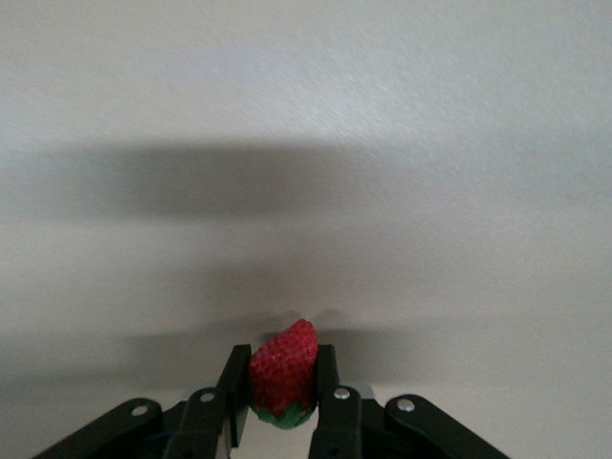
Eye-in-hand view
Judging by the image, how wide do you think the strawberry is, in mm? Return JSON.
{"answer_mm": 24}
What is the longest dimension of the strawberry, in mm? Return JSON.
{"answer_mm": 34}
